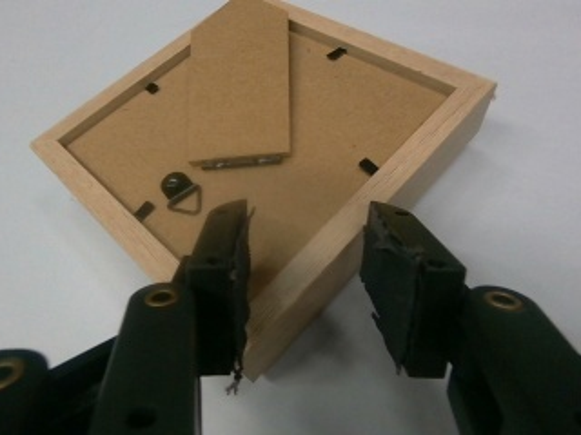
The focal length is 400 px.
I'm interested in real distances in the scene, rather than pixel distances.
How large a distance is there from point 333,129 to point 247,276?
67mm

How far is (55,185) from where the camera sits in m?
0.173

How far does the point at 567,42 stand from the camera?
0.596ft

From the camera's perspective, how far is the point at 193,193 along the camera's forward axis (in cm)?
12.8

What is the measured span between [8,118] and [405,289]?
22.7 centimetres

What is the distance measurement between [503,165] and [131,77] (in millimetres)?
150

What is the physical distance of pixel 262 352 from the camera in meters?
0.089

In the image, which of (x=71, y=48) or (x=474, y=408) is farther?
(x=71, y=48)

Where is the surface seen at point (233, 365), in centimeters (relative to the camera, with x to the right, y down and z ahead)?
(-1.1, 2.9, 7.6)

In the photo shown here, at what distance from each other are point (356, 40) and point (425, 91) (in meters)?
0.035

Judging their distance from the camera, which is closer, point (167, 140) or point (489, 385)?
point (489, 385)

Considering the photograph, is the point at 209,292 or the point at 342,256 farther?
the point at 342,256

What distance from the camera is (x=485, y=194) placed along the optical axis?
5.71 inches

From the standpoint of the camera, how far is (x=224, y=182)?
0.129m

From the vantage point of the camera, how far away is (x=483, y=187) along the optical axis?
147 mm

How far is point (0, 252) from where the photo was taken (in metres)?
0.157

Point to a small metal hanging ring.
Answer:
(184, 193)

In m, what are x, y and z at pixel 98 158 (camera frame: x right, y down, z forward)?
(-0.071, -0.022, 0.141)
